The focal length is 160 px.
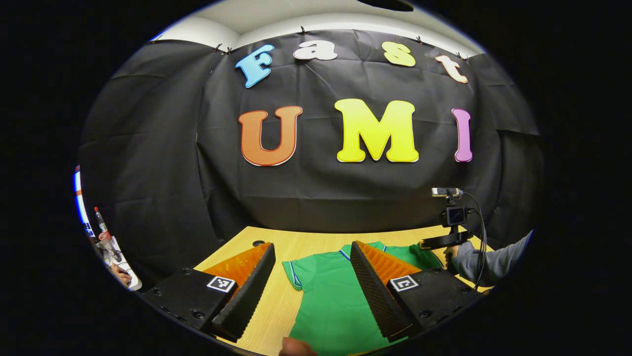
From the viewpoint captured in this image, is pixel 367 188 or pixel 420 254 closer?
pixel 420 254

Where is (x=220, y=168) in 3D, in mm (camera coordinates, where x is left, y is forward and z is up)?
(447, 651, 69)

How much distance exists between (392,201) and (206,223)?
35.24 inches

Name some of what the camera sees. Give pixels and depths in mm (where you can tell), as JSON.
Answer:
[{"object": "grey sleeve", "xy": [493, 259]}, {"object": "table", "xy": [296, 237], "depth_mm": 608}, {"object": "shirt", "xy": [331, 296], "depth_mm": 277}]

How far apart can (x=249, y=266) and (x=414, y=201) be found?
0.667 m

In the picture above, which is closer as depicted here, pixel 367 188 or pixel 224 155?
pixel 367 188

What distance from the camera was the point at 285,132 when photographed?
636 mm

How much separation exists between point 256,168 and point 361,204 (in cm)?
47.4

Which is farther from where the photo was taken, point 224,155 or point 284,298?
point 224,155

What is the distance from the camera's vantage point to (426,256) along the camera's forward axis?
34.1cm

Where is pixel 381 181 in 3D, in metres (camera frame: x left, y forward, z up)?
(-0.259, 0.573, 0.000)

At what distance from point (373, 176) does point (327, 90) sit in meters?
0.469

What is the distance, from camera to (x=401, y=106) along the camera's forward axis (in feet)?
1.739

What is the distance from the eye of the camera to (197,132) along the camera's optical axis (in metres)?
0.620

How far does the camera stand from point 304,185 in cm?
63.8

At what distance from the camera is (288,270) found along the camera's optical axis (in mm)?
381

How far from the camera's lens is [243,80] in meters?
0.656

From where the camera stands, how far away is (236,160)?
667mm
